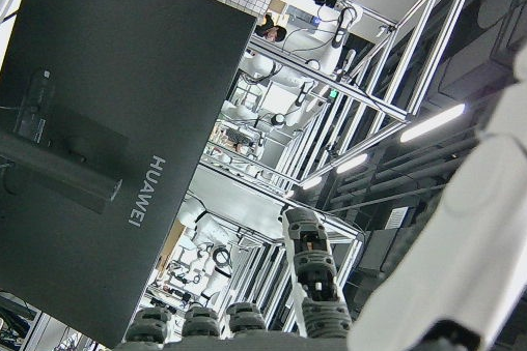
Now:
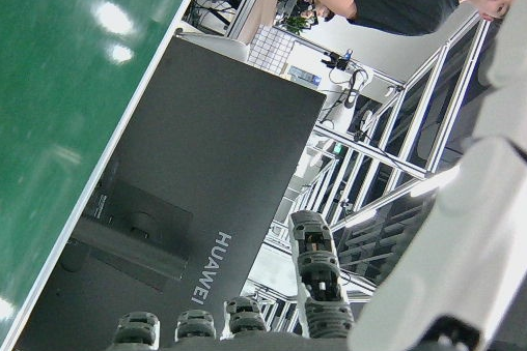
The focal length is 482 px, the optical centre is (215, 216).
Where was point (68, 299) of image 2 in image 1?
[13, 222]
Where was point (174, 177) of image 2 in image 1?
[110, 101]
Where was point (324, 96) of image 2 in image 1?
[254, 18]
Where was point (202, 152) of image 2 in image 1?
[136, 76]
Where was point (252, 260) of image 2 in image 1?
[186, 184]
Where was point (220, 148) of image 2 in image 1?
[153, 71]
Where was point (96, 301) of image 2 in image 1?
[39, 224]
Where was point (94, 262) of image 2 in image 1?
[36, 186]
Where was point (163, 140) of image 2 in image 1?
[98, 63]
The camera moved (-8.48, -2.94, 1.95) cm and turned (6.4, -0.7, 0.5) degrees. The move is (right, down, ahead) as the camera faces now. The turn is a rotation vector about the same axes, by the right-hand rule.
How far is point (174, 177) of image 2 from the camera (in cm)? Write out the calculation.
In image 1: (110, 101)
Lens distortion: small
Without the rotation = (110, 101) rotated by (-6.4, 0.7, -0.5) degrees = (117, 158)
Shift in x = 117 - 174 = -57 px
Pixels from centre = 117 - 215 = -98 px
Depth = (focal length * move right - pixels from centre * move ahead) / shift = (482 * (-8.48) - (-98) * 1.95) / (-57) = (-4087.36 - (-191.1)) / (-57) = -3896.26 / (-57) = 68.4 cm
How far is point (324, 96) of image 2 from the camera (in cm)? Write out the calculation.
In image 1: (254, 18)
Lens distortion: small
Without the rotation = (254, 18) rotated by (-6.4, 0.7, -0.5) degrees = (257, 78)
Shift in x = 257 - 324 = -67 px
Pixels from centre = 257 - 215 = 42 px
Depth = (focal length * move right - pixels from centre * move ahead) / shift = (482 * (-8.48) - 42 * 1.95) / (-67) = (-4087.36 - 81.9) / (-67) = -4169.26 / (-67) = 62.2 cm
